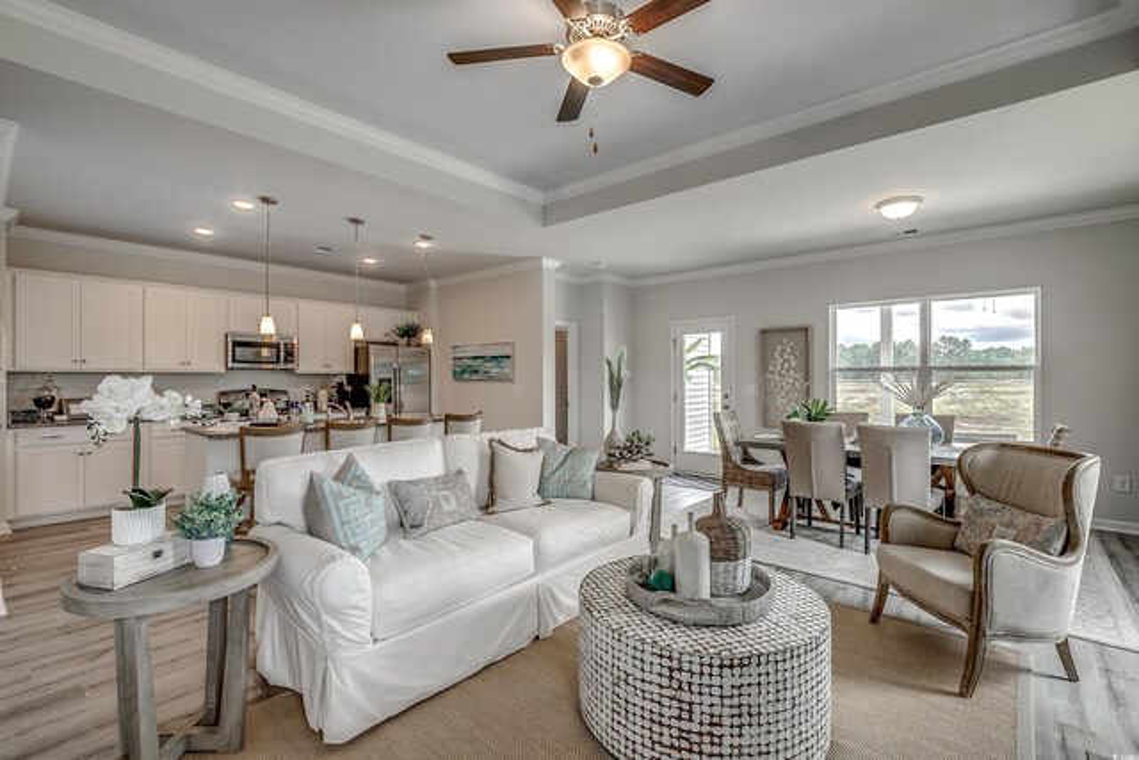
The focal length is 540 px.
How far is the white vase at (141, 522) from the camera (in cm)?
169.5
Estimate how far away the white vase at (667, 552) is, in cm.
211.1
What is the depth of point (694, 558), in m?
1.956
